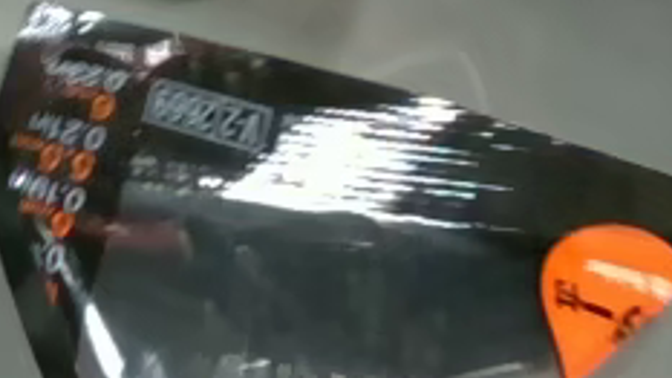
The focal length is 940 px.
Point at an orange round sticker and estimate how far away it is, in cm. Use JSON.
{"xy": [615, 272], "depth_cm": 11.8}
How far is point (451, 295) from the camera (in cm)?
11.3
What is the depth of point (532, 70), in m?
0.117
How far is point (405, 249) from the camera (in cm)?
11.1
